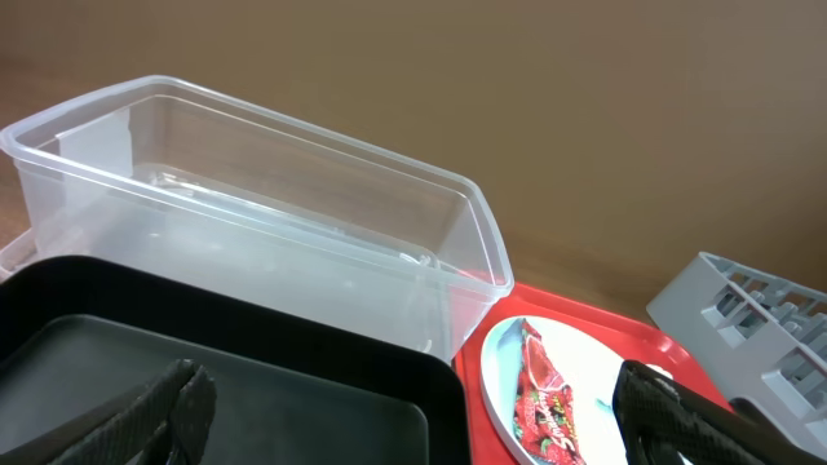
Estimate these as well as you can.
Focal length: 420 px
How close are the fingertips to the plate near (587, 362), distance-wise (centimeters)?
35.7 cm
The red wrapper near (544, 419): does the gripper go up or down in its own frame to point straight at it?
down
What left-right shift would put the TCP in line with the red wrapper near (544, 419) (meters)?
0.098 m to the right
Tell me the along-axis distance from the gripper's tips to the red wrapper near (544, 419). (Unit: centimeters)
14.9 cm
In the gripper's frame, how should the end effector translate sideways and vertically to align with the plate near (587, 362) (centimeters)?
16.5 cm to the right; 21.3 cm down
